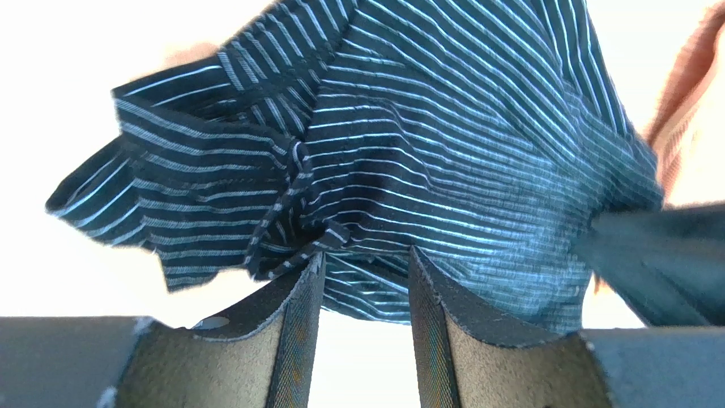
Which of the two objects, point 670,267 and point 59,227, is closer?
point 59,227

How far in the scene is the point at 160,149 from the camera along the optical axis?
11.5 centimetres

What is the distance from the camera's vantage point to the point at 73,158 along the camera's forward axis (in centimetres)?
10.7

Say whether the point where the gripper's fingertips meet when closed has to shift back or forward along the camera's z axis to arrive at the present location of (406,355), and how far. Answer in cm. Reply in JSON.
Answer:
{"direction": "forward", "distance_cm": 6.7}

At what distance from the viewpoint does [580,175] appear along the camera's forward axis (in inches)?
8.08

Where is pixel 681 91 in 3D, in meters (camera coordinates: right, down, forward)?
(0.211, -0.078, 0.244)

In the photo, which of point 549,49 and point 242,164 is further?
point 549,49

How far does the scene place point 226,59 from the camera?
4.51 inches

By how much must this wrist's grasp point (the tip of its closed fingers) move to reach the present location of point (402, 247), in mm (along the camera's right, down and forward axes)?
(16, -1, 16)

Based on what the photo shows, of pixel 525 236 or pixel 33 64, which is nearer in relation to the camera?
pixel 33 64

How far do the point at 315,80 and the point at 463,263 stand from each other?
113 mm

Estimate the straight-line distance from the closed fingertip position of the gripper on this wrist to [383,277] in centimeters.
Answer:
2.3

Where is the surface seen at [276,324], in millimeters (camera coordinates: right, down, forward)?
(-18, 24, 74)

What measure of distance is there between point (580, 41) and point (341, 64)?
0.13 m

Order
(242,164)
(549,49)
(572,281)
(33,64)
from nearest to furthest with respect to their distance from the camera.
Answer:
(33,64)
(242,164)
(549,49)
(572,281)

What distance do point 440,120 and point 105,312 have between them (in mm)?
146

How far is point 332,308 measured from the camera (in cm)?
16.9

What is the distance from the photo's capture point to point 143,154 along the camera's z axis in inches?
4.49

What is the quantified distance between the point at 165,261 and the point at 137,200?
0.02 meters

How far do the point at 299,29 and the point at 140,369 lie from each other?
11.5 cm

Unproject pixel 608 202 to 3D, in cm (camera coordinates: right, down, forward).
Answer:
(14.6, -0.3, 22.1)

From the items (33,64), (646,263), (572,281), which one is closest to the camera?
(33,64)

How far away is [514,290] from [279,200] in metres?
0.15

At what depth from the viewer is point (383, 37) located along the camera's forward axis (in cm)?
13.4

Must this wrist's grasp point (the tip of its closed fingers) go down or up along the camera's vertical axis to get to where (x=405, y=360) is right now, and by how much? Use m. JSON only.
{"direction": "down", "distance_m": 0.072}

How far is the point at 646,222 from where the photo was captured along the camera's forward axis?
0.674ft

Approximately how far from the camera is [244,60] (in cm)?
11.8
